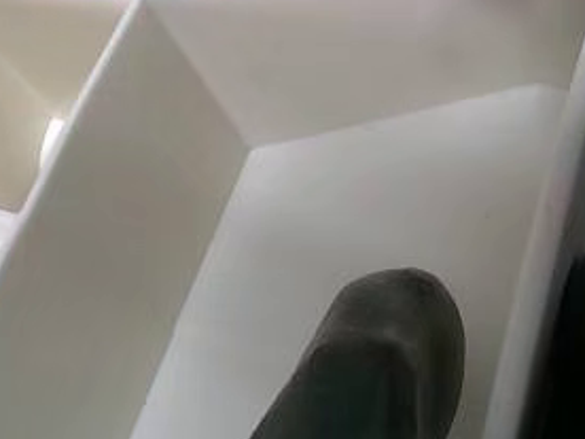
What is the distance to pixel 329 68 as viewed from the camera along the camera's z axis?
0.133 metres

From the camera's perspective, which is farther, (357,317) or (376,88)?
(376,88)

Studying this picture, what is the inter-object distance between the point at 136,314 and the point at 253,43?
0.146 feet

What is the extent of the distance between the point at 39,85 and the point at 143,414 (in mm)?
62

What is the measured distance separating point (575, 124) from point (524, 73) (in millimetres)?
47

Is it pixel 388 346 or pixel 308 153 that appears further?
pixel 308 153

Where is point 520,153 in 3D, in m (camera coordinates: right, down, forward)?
(0.034, -0.010, 0.125)

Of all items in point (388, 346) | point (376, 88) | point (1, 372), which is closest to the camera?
point (388, 346)

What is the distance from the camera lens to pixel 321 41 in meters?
0.128

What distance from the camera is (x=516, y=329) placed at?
0.076 metres

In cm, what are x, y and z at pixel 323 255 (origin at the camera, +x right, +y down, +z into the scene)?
(0.5, 0.6, 13.5)

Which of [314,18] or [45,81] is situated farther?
[45,81]

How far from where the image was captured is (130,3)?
0.424 ft

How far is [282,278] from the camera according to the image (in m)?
0.136

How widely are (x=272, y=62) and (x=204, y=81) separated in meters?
0.013

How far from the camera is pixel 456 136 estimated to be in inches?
5.21

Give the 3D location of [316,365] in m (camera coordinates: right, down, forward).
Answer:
(0.002, 0.012, 0.072)

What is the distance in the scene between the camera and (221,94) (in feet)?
0.465

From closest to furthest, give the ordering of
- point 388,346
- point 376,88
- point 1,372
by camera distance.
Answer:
point 388,346
point 1,372
point 376,88

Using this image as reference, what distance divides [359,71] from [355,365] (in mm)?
72

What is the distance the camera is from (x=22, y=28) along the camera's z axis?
0.486 ft

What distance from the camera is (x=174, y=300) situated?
5.53 inches

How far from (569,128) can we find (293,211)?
0.066 m
